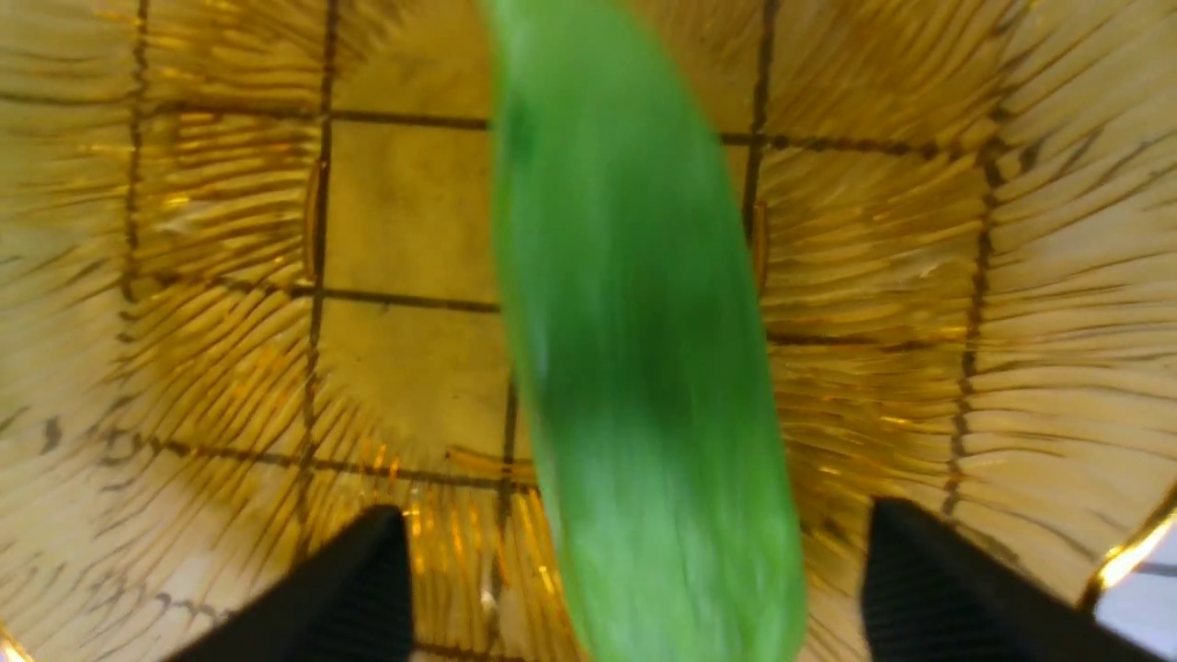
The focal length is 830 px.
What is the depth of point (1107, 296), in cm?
16.5
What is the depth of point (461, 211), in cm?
18.1
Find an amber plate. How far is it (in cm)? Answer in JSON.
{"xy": [183, 275], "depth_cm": 19.1}
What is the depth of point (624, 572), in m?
0.172
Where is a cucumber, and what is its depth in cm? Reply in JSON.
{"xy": [645, 368], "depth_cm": 16.6}
